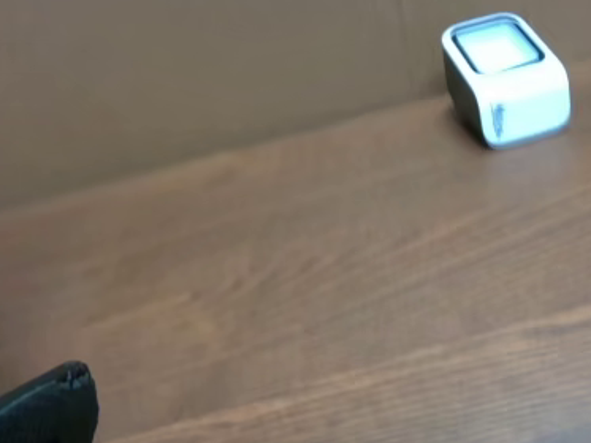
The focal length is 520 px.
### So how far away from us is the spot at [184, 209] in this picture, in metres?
About 0.540 metres

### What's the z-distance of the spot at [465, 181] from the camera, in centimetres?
About 44.2 centimetres

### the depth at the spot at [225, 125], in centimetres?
About 63.8 centimetres

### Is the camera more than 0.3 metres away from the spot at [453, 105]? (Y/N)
Y

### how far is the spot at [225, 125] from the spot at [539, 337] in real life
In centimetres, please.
About 45.6 centimetres

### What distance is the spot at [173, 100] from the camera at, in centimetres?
About 62.2 centimetres

